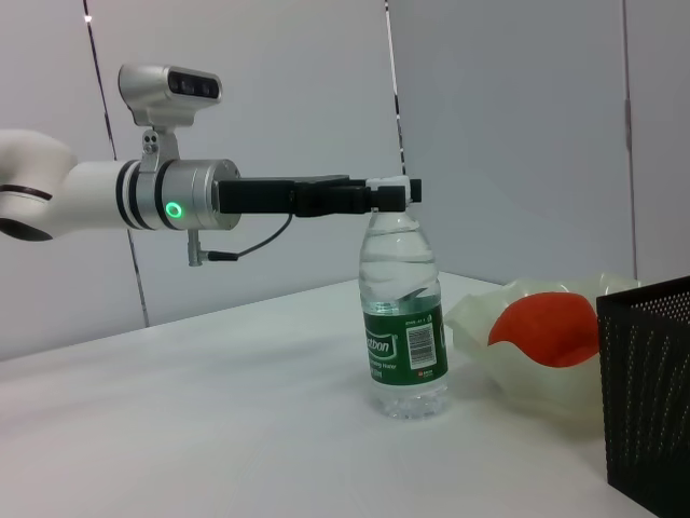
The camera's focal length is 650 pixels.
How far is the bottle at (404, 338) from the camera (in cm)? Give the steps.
Real size ≈ 15.2 cm
Edges: (392, 213), (413, 418)
Size in the image = √((413 − 392)² + (418 − 213)²) = 206 px
Distance from the camera = focal length × real size ÷ size in the image = 650 × 15.2 ÷ 206 = 48.0 cm
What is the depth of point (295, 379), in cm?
60.2
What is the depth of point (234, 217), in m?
0.515
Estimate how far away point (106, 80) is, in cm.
81.7
